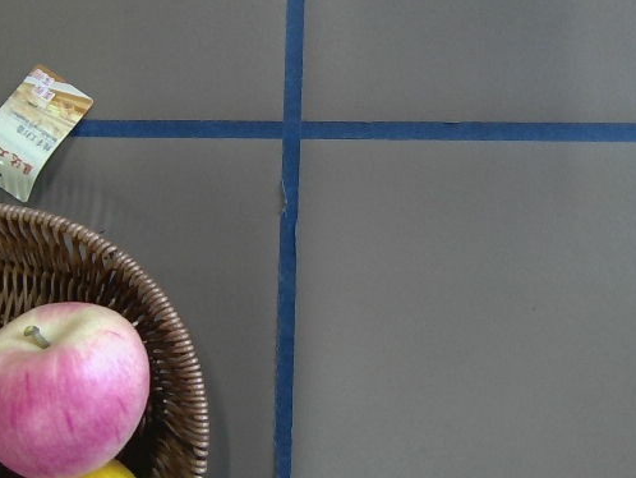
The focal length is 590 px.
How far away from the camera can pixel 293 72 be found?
333 millimetres

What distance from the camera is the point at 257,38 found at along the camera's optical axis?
33.5 cm

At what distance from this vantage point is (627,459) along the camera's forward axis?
0.319m

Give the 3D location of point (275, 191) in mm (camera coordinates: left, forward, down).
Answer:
(24, 335, -27)

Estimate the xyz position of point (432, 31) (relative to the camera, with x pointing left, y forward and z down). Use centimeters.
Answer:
(-6.3, 32.4, -11.5)

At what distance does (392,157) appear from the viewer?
328mm

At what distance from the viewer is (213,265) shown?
340mm

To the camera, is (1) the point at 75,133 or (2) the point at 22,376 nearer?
(2) the point at 22,376

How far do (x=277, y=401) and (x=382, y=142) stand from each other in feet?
0.519

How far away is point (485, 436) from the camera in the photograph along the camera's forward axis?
1.071 feet

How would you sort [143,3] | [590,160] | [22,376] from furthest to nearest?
[143,3] → [590,160] → [22,376]

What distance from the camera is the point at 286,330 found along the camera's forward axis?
336 mm

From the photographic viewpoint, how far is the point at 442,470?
0.329 meters

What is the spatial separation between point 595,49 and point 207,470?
0.319m

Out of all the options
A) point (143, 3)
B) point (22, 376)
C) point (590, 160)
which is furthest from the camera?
point (143, 3)

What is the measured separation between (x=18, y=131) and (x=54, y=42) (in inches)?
2.22

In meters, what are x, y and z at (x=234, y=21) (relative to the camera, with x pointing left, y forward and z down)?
(0.048, 0.336, -0.124)

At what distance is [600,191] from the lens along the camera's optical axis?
31.7cm

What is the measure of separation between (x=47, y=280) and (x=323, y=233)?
0.160m

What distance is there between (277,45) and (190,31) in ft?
0.169

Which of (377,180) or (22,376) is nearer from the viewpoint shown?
(22,376)

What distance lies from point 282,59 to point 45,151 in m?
0.145
